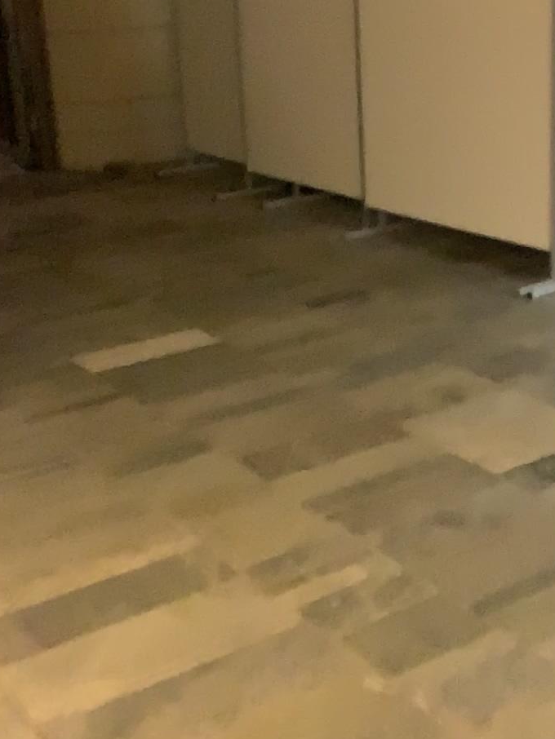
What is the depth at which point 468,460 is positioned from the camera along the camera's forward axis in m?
3.53

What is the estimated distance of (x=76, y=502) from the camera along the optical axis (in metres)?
3.43

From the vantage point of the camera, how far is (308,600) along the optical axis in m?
2.88

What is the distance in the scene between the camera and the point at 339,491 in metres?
3.41

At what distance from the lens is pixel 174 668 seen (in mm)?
2661

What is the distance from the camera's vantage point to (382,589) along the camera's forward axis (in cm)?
291

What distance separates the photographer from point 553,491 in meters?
3.30

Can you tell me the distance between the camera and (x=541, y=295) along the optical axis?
483 cm

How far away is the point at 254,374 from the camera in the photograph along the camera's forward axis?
4269mm
